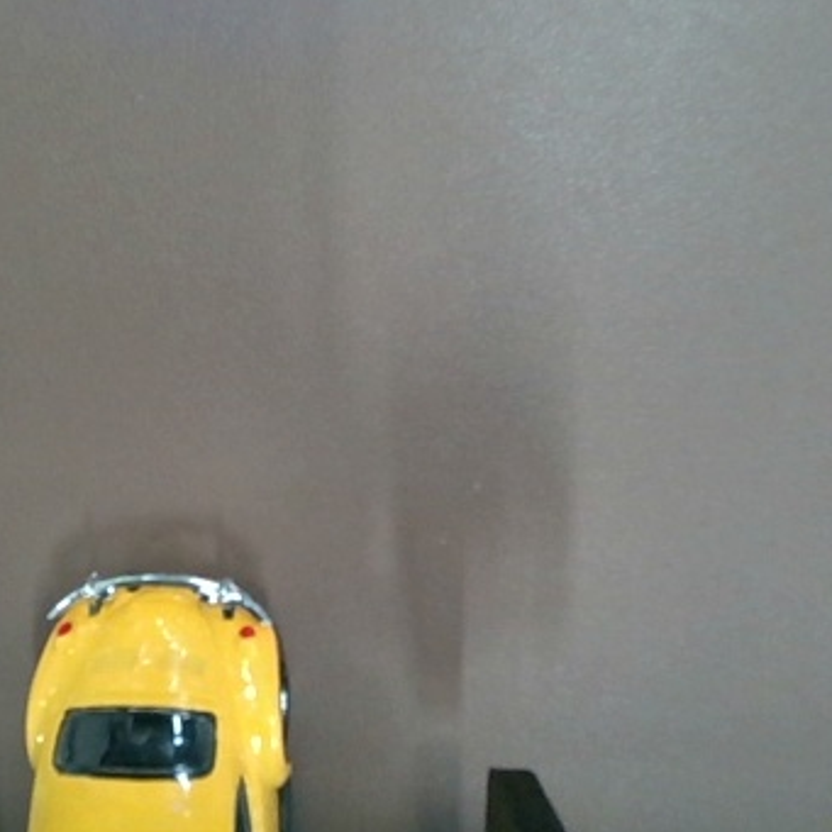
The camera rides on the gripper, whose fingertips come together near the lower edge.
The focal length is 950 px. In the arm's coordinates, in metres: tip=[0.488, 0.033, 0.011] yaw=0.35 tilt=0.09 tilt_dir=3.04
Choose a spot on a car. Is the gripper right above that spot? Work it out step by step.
Car: at (157, 816)
Where the gripper would land: (234, 793)
Gap right in the image ≈ -0.010 m
Gap up in the image ≈ 0.004 m
Image right, in the arm's axes = (cos(yaw), sin(yaw)) = (cos(0.35), sin(0.35)) = (0.939, 0.343)
Image up, in the arm's axes = (-sin(yaw), cos(yaw)) = (-0.343, 0.939)
Move = gap right × image right + gap up × image up = -0.010 × (0.939, 0.343) + 0.004 × (-0.343, 0.939) = (-0.011, 0.000) m
Target = tip + move = (0.488, 0.033) + (-0.011, 0.000) = (0.477, 0.033) m
Distance to move = √((-0.011)² + 0.000²) = 0.011 m
Lined up (within 0.02 m)? 0.011 < 0.02, so yes
